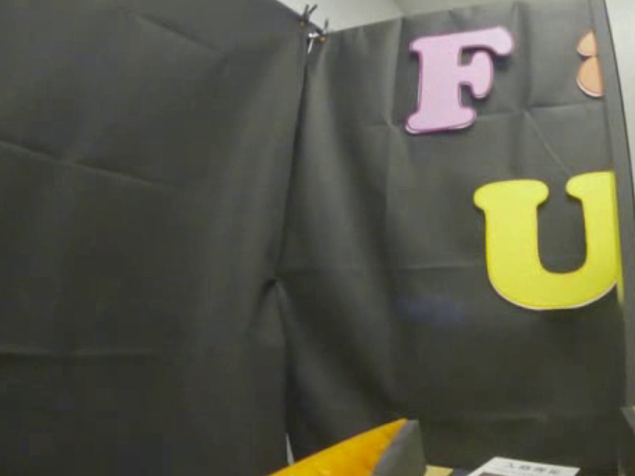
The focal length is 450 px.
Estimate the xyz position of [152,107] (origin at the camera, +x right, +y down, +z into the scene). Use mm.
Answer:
(-413, -312, 957)

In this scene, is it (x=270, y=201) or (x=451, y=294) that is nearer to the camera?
(x=451, y=294)

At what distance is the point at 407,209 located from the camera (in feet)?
3.570

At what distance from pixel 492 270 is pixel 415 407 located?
437mm

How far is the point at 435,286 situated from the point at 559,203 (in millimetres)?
365

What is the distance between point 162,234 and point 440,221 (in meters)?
0.657

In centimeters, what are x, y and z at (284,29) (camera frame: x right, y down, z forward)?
(-16.5, -73.0, 130.5)

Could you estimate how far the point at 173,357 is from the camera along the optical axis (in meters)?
0.937

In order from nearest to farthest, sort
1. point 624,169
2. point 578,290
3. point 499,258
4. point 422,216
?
point 624,169 → point 578,290 → point 499,258 → point 422,216

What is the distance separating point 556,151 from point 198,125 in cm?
87.7

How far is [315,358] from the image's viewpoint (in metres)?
1.155

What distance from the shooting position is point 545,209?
0.896 m

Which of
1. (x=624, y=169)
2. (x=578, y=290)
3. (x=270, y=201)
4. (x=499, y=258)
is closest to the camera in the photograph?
(x=624, y=169)

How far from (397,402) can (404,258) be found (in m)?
0.418

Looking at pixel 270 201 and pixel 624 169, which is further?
pixel 270 201

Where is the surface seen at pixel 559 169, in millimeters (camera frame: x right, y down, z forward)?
(544, -180, 890)

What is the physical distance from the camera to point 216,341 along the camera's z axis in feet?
3.369

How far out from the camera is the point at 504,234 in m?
0.929

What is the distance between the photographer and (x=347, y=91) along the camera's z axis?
4.140 feet

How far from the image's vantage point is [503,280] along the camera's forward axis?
2.996 feet

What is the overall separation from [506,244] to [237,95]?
829mm

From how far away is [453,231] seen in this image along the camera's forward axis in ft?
3.317

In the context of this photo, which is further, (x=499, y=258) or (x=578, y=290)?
(x=499, y=258)
